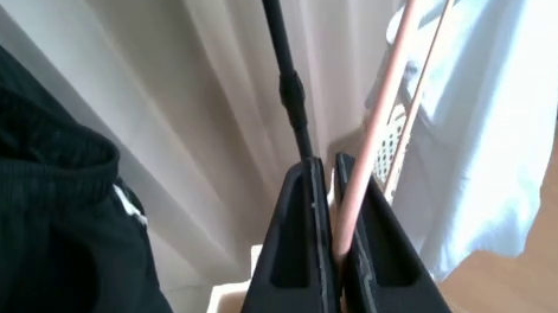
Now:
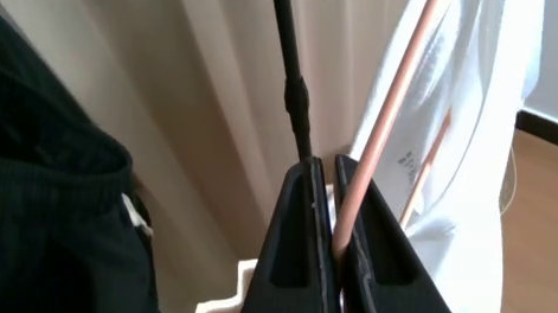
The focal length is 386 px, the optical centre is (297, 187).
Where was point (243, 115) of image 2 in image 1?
[248, 104]
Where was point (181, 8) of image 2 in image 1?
[180, 2]
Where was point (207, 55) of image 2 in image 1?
[209, 46]
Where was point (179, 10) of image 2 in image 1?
[178, 3]
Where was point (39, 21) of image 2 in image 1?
[41, 22]
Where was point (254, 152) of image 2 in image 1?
[260, 140]
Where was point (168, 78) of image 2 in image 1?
[171, 71]
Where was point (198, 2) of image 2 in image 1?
out of view
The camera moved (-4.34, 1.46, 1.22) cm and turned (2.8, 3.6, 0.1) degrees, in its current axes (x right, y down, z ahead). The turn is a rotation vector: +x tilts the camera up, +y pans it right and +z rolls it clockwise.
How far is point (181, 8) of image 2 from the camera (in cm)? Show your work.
In image 1: (180, 2)
Lens distortion: small
With the camera's turn undone = (180, 2) rotated by (-2.8, -3.6, -0.1) degrees = (156, 21)
Disparity in x = 156 − 181 = -25 px
Pixels from centre = 156 − 297 = -141 px
Depth = (focal length × move right − pixels from centre × move ahead) ÷ disparity = (386 × (-4.34) − (-141) × 1.22) ÷ (-25) = (-1675.24 − (-172.02)) ÷ (-25) = -1503.22 ÷ (-25) = 60.1 cm
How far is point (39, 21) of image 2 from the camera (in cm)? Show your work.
In image 1: (41, 22)
Lens distortion: small
With the camera's turn undone = (41, 22) rotated by (-2.8, -3.6, -0.1) degrees = (10, 38)
Disparity in x = 10 − 39 = -29 px
Pixels from centre = 10 − 297 = -287 px
Depth = (focal length × move right − pixels from centre × move ahead) ÷ disparity = (386 × (-4.34) − (-287) × 1.22) ÷ (-29) = (-1675.24 − (-350.14)) ÷ (-29) = -1325.1 ÷ (-29) = 45.7 cm
